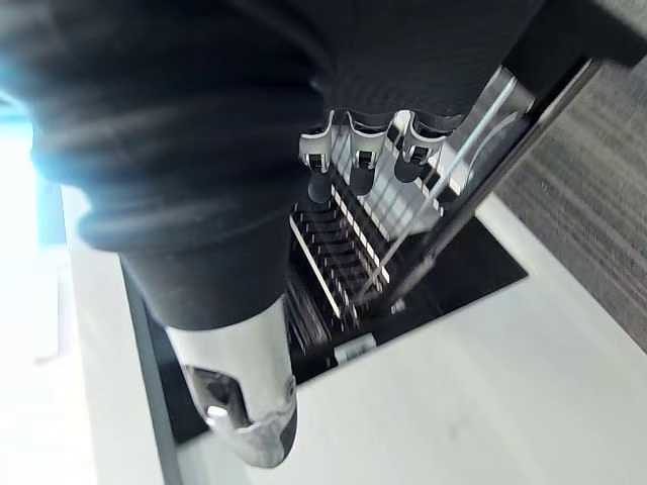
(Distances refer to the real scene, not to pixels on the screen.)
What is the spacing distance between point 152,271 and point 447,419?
381 mm

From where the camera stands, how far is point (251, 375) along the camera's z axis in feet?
0.238

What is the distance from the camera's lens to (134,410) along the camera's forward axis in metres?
0.238

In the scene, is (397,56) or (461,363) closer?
(397,56)

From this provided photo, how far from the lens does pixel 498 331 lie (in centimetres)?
44.0

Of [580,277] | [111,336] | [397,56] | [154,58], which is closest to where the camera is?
[154,58]

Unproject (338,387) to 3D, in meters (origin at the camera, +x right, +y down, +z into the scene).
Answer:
(0.024, 0.145, 0.332)

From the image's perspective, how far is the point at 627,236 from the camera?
19.34 inches

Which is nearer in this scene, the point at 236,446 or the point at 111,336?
the point at 236,446

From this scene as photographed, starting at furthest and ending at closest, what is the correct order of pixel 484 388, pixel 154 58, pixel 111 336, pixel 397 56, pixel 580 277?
pixel 580 277 → pixel 484 388 → pixel 111 336 → pixel 397 56 → pixel 154 58

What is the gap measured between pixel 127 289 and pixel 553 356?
554 mm

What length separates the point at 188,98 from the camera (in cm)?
4.5

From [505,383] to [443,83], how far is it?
430 millimetres

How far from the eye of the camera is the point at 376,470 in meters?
0.291

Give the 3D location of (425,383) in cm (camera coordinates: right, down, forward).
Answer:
(12.9, 15.3, 36.2)

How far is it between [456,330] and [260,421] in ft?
1.330

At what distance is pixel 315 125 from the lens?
6.2 centimetres

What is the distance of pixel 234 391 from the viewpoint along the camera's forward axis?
72 mm

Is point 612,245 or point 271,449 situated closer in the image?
point 271,449

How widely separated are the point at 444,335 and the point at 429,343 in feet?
0.094

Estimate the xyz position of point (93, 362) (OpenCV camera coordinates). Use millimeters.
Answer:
(-183, 89, 251)

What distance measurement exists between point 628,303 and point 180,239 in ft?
2.356

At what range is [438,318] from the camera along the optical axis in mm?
425
